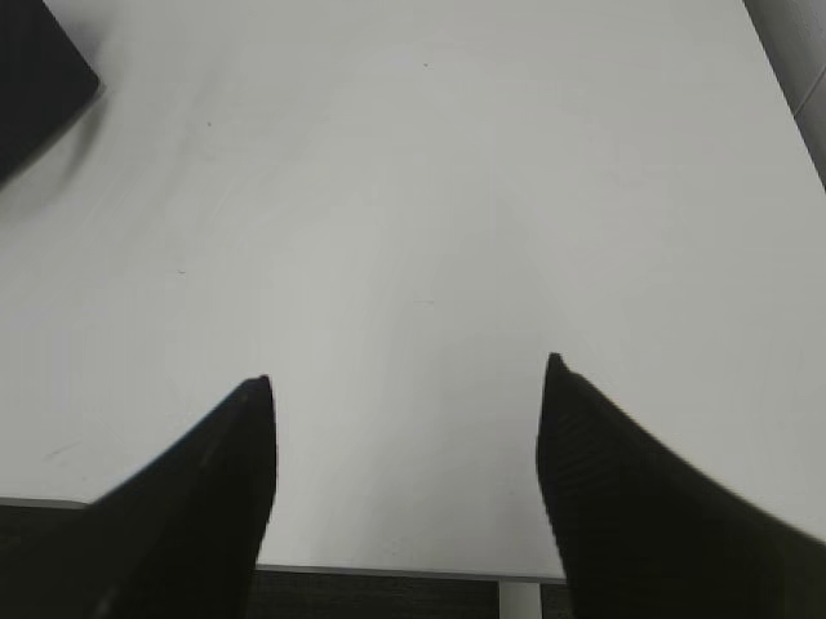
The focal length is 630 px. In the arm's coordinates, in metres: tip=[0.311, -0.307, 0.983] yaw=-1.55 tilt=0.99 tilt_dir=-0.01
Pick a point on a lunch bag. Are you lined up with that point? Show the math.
Lunch bag: pixel (32, 84)
Spot straight below the gripper: (383, 583)
Error right in the image ≈ -0.239 m
Error up in the image ≈ 0.308 m
Image right, in the arm's axes = (cos(yaw), sin(yaw)) = (cos(-1.55), sin(-1.55)) = (0.021, -1.000)
Image up, in the arm's axes = (-sin(yaw), cos(yaw)) = (1.000, 0.021)
Move = error right × image right + error up × image up = -0.239 × (0.021, -1.000) + 0.308 × (1.000, 0.021) = (0.303, 0.245) m
New position = tip + move = (0.311, -0.307) + (0.303, 0.245) = (0.614, -0.062) m
Distance to move = √(0.303² + 0.245²) = 0.390 m
Lined up (within 0.02 m)? 0.390 ≥ 0.02, so no
